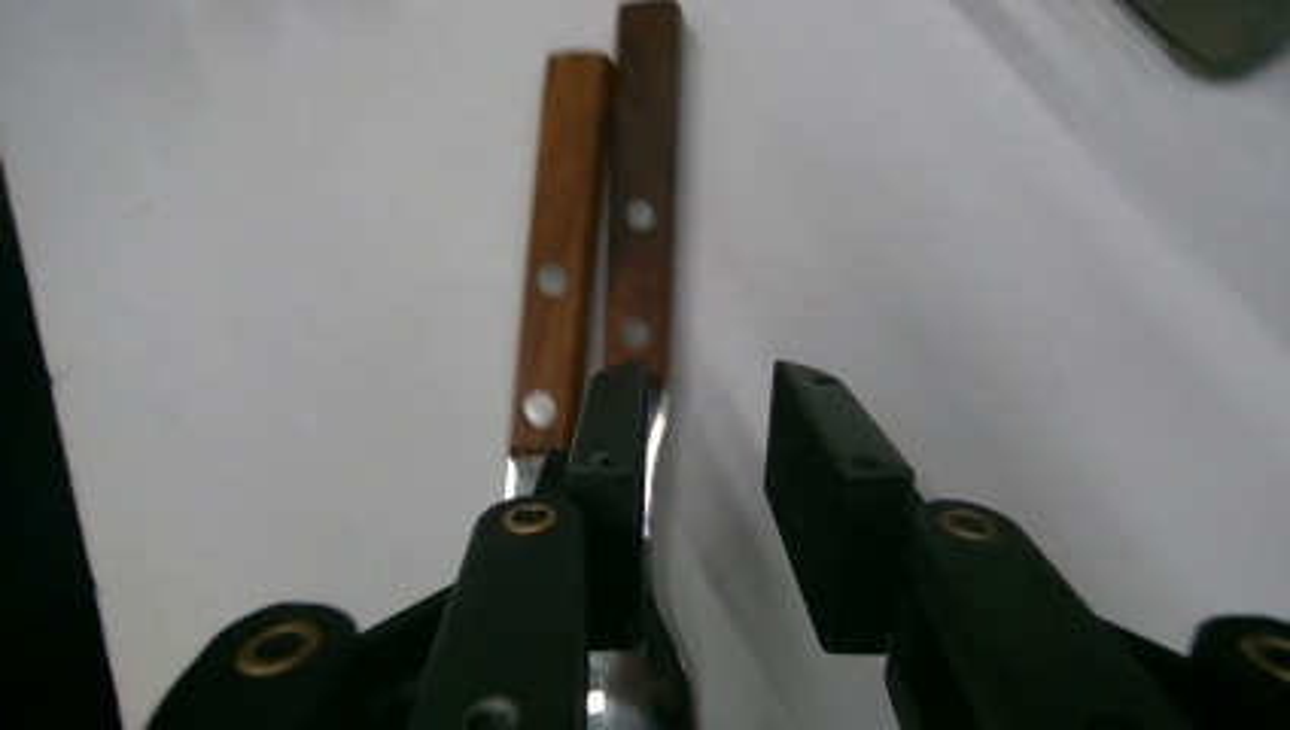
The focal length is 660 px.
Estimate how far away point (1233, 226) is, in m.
0.14
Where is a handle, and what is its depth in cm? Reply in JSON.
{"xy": [579, 71], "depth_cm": 15.1}
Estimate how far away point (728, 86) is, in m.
0.16
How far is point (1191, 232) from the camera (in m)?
0.14
